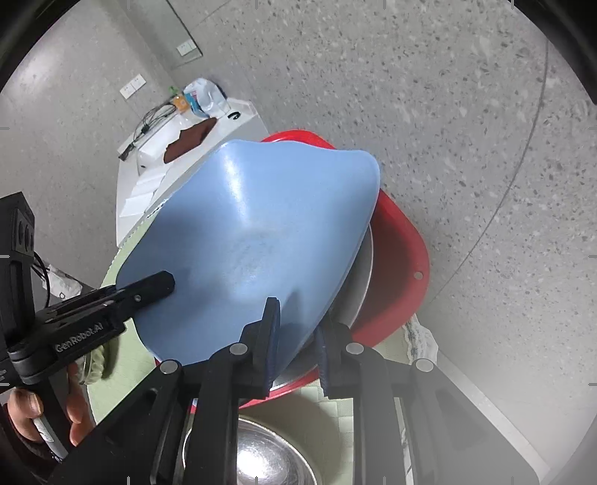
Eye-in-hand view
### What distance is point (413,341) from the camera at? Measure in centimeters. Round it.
around 14 centimeters

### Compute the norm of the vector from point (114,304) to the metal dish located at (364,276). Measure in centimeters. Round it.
around 16 centimeters

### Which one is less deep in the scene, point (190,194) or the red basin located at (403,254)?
the red basin located at (403,254)

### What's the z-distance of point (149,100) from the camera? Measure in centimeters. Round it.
around 95 centimeters

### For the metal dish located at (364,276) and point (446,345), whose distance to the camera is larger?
point (446,345)

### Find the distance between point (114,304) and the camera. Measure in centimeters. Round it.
around 12 centimeters

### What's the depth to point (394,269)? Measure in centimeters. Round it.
around 11 centimeters

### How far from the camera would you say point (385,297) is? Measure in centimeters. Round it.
around 10 centimeters

